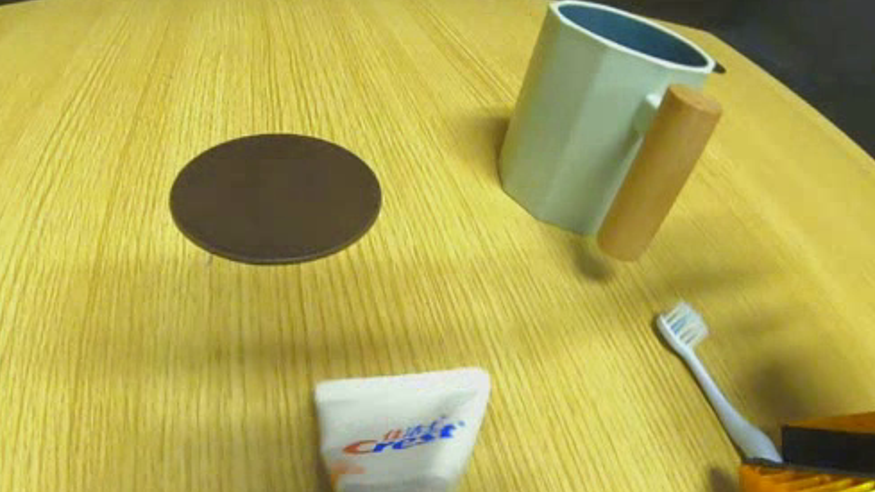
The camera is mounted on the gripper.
Q1. If the cup located at (614, 76) stays put and the white toothpaste tube located at (399, 424) is nudged so they separate, which way is the white toothpaste tube located at (399, 424) nudged, left or right, as the camera sees it? Return JSON.
A1. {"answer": "left"}

Q2. To crop this photo so the white toothpaste tube located at (399, 424) stays in but the cup located at (614, 76) is cut off, which side should I trim from, left or right? Return JSON.
A2. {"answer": "right"}

Q3. Where, left or right, would the dark round coaster located at (272, 201) be in a top-bottom flipped copy of the picture? Return JSON.
A3. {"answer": "left"}

Q4. Rejecting the object shown higher in the frame, which of the cup located at (614, 76) or the white toothpaste tube located at (399, 424) would be chosen? Return JSON.
A4. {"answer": "the white toothpaste tube"}

